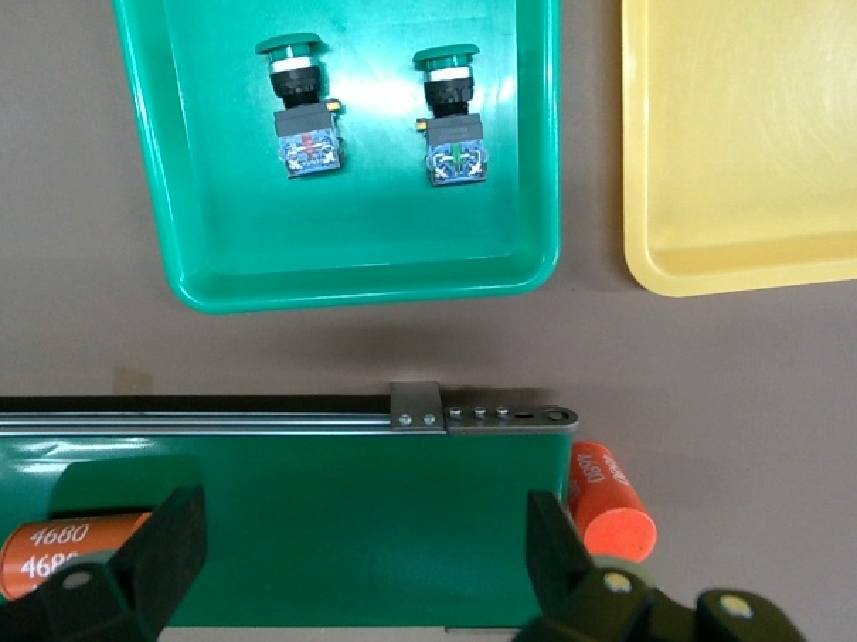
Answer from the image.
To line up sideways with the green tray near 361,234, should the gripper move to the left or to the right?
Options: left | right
left
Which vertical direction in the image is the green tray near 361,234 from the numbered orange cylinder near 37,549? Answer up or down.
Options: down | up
up
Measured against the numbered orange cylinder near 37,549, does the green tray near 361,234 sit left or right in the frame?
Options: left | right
right
